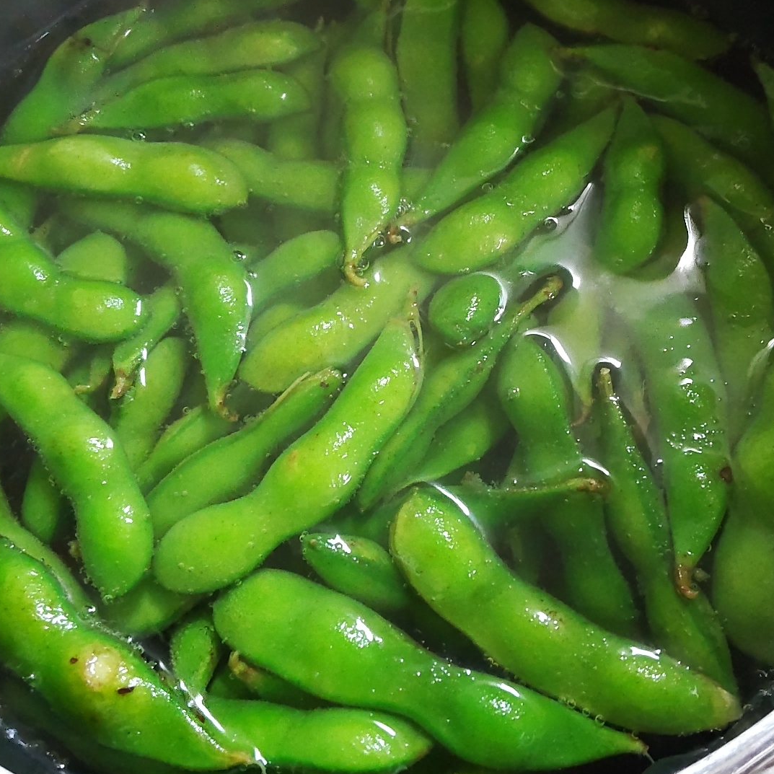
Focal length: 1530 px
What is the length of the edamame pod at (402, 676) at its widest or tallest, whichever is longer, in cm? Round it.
6 cm, roughly.
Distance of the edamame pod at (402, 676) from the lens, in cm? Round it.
Approximately 22 cm.
